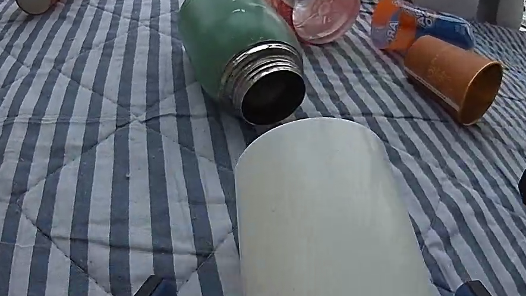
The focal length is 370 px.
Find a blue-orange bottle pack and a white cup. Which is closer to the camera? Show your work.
Blue-orange bottle pack: at (418, 23), depth: about 37.8 cm
White cup: at (332, 252), depth: about 10.9 cm
Comparison: 10.9 < 37.8
Answer: white cup
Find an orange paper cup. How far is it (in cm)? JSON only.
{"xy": [457, 76], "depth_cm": 30.7}
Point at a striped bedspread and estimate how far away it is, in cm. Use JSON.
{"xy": [17, 157], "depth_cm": 16.8}
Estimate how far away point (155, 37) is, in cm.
30.0
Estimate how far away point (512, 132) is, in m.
0.363
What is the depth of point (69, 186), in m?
0.169
